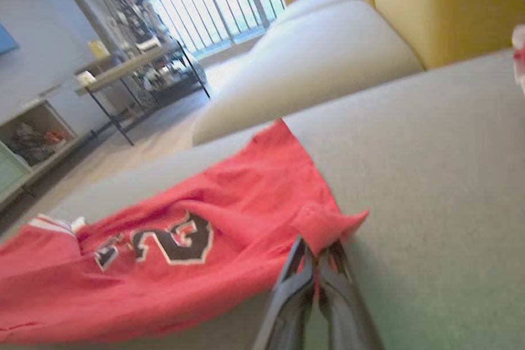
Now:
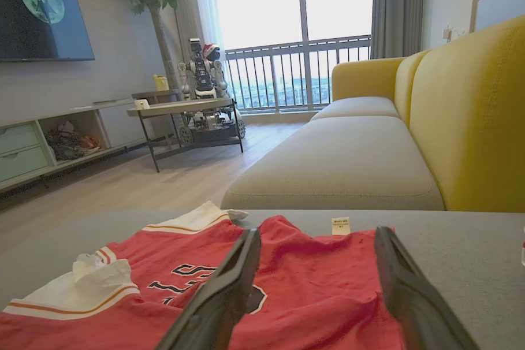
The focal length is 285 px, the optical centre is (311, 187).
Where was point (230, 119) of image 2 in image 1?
[186, 67]
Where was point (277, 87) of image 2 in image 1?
[224, 14]
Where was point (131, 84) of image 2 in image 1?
[68, 61]
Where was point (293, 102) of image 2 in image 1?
[246, 26]
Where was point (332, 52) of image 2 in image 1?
out of view
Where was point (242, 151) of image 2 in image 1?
[208, 96]
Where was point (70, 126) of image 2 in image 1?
[28, 128]
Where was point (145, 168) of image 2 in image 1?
[120, 146]
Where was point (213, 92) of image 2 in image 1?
[155, 40]
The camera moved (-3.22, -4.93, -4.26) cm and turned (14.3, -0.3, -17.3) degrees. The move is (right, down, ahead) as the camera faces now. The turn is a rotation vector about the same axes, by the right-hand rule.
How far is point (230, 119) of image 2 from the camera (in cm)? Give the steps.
In image 1: (186, 67)
Lens distortion: small
With the camera's turn undone = (186, 67) rotated by (-14.3, 0.3, 17.3) degrees = (226, 115)
Shift in x = 226 - 230 = -4 px, too small to triangulate
Depth by eye ≈ 291.5 cm
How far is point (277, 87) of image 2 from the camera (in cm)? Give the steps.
In image 1: (224, 14)
Lens distortion: small
With the camera's turn undone = (224, 14) rotated by (-14.3, 0.3, 17.3) degrees = (275, 84)
Shift in y = 84 - 87 = -3 px, too small to triangulate
Depth by eye ≈ 359.2 cm
